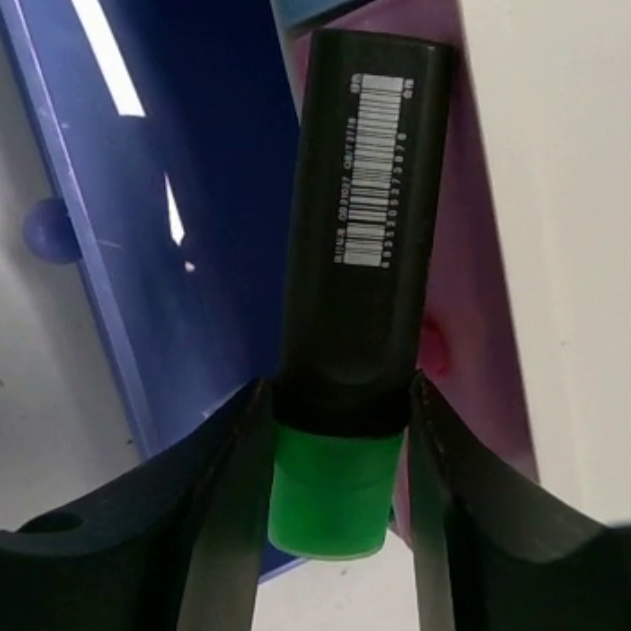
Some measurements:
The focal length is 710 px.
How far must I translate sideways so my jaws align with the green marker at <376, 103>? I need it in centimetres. right: 0.7 centimeters
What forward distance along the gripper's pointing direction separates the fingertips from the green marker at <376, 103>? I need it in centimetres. 2.3 centimeters
